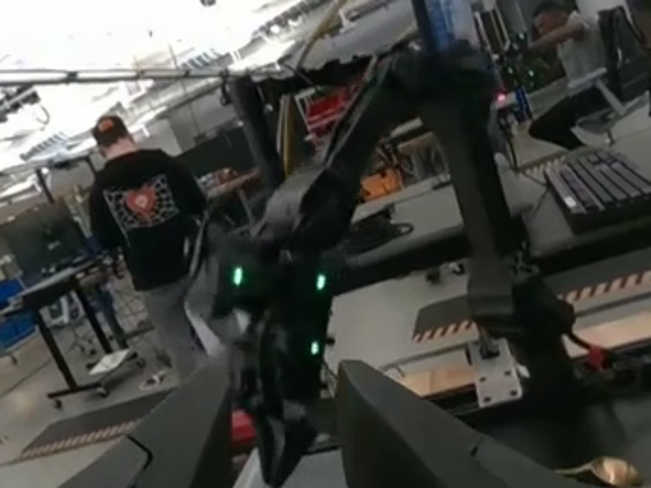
How far is the spot at <398, 91> from me, looking through this camera? A rough figure will do. Say it as you would aloud.

sixty-three centimetres

what is distance of the spot at <47, 398> to the camera
A rough figure will do. Say it as you would aloud.

four hundred fifty-four centimetres

Is the spot at <60, 171> nearer to the point the photo was taken from than the spot at <554, 184>? Yes or no?

no

Depth check: which is nearer the camera, the spot at <531, 404> or the spot at <59, 119>?

the spot at <531, 404>

The spot at <12, 166> is how far from the spot at <60, 171>? A rough figure will do. Say it as you would aloud.

forty-three centimetres

How far are the spot at <47, 398> and the spot at <59, 119> from each other? A rough figure will do. Say it as you would aloud.

two hundred forty-three centimetres

